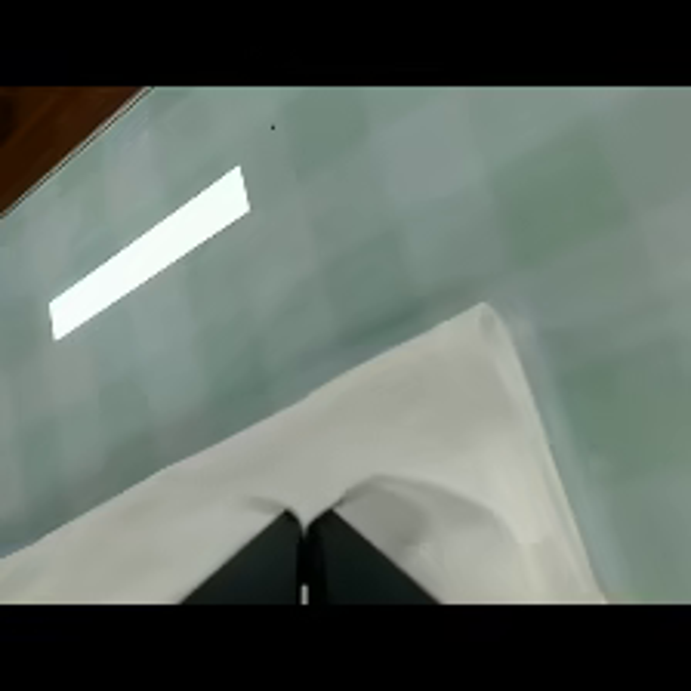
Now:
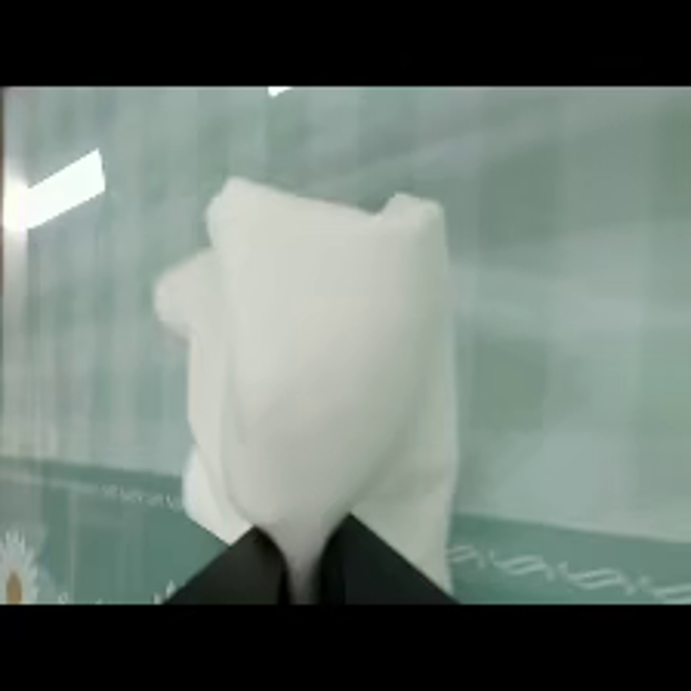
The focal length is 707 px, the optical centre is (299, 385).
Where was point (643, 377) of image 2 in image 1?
out of view
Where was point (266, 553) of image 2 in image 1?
on the gripper
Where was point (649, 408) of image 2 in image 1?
out of view
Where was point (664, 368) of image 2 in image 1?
out of view
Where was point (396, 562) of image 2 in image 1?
on the gripper
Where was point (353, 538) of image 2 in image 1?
on the gripper
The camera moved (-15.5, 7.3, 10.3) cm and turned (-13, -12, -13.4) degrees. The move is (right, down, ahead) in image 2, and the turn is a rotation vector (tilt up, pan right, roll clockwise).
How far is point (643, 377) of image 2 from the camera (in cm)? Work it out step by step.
In image 1: out of view, so can't triangulate
Depth ≈ 27.4 cm
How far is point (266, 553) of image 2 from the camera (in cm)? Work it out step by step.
In image 1: it moves with the camera, so can't triangulate
Depth ≈ 15.8 cm
